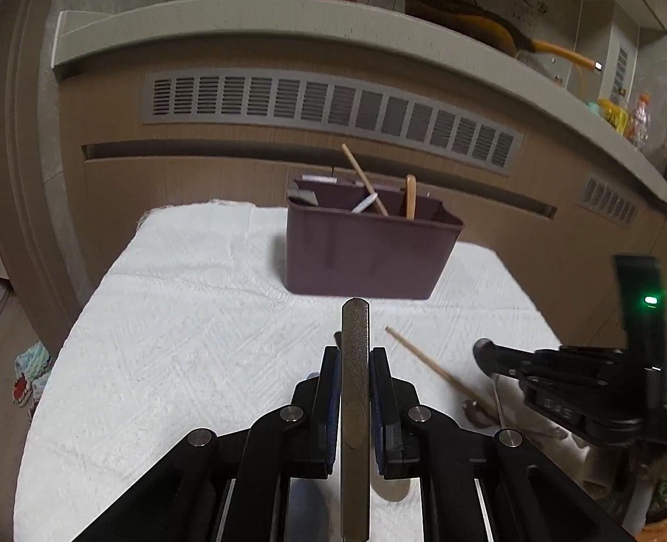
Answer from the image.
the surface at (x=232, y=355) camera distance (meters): 0.246
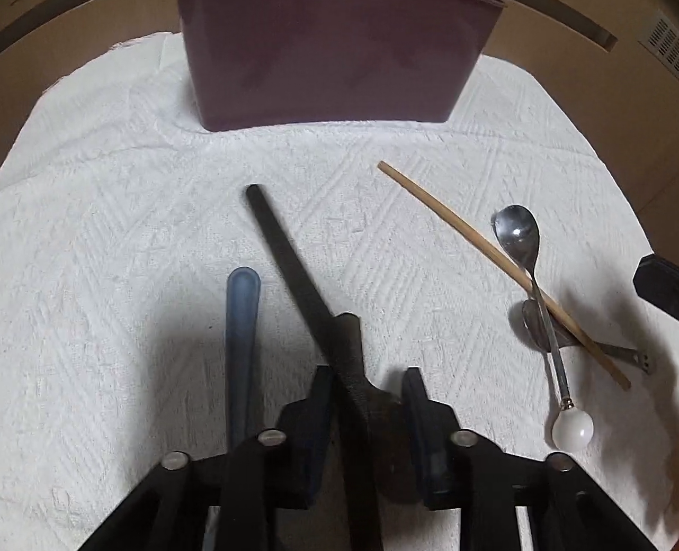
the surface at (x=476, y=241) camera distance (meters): 0.166
